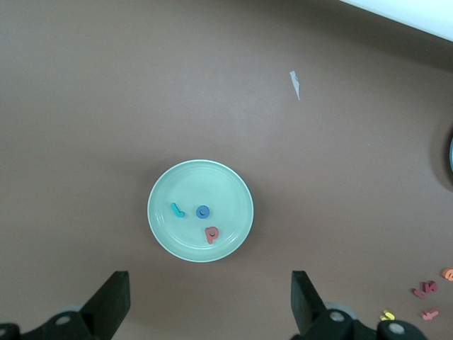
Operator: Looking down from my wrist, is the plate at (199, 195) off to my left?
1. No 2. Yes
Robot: 2. Yes
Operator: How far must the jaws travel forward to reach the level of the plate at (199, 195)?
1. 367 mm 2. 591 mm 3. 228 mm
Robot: 1. 367 mm
